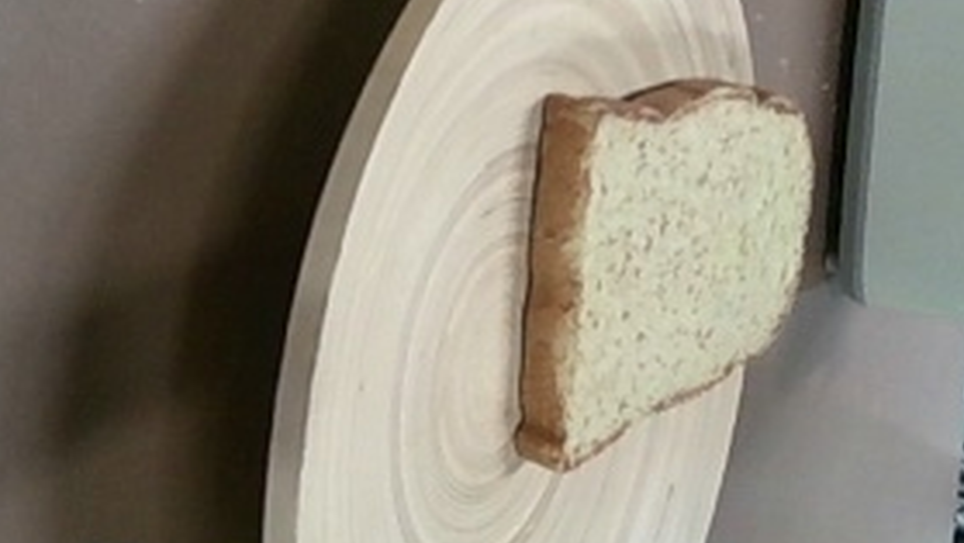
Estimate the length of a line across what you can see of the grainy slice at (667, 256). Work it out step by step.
True size ≈ 10.9 cm
Edge pixels: (658, 409), (678, 81)
Size in the image = √((678 − 658)² + (409 − 81)²) = 329 px
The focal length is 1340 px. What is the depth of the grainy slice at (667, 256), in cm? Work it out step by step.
Distance from the camera = focal length × true size ÷ size in the image = 1340 × 10.9 ÷ 329 = 44.4 cm
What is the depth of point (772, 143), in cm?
46.8
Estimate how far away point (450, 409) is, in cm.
37.4
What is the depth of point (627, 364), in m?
0.427
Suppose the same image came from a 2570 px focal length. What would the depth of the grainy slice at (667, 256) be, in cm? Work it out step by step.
Distance from the camera = focal length × true size ÷ size in the image = 2570 × 10.9 ÷ 329 = 85.1 cm
